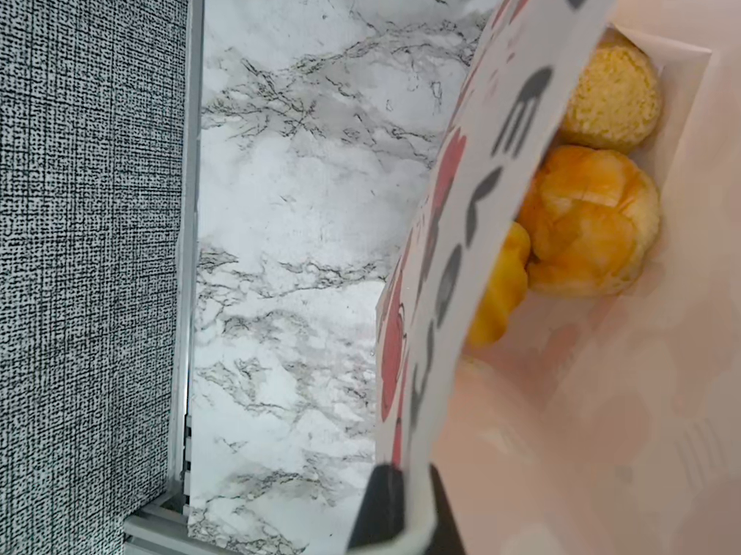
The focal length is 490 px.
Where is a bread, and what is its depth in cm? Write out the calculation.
Pixel: (592, 217)
Edges: (579, 296), (598, 150)
Size in the image = sqrt((598 - 579)**2 + (296 - 150)**2) = 147 px
Real size ~ 5.5 cm
Depth = focal length * real size / size in the image = 490 * 5.5 / 147 = 18.3 cm
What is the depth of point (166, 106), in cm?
45.5
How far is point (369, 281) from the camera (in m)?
0.359
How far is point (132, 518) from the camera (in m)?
0.439
